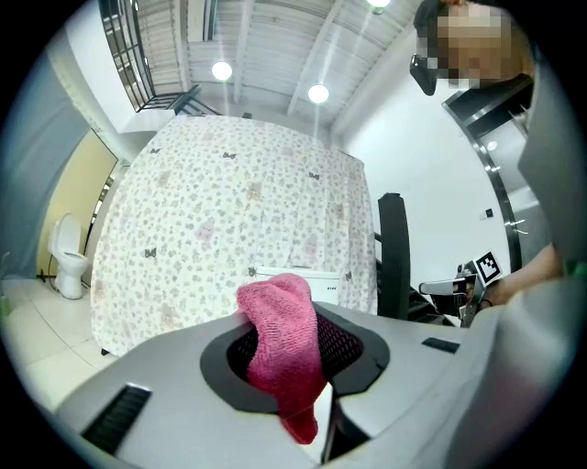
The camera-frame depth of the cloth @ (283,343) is 60 millimetres.
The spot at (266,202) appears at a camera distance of 778 millimetres.
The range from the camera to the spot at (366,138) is 2693 millimetres.
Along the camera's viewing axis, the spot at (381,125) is 2299 millimetres out.
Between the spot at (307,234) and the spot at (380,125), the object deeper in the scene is the spot at (380,125).
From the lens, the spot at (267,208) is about 773 millimetres away.
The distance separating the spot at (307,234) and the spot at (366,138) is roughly 3320 millimetres.
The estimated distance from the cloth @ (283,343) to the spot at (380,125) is 3832 millimetres.
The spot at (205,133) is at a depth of 763 millimetres.
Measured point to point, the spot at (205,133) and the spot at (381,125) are 3398 millimetres apart.
